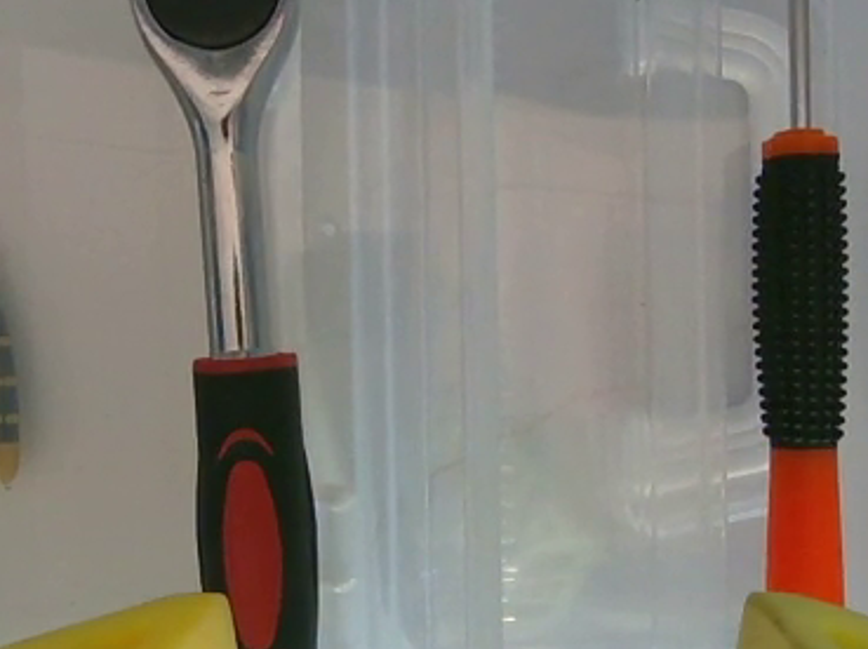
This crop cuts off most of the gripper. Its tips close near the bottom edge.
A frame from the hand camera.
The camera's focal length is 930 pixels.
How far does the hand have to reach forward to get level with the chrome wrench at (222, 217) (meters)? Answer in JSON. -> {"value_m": 0.077}
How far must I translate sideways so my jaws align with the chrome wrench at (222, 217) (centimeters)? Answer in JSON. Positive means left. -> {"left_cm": 4.5}
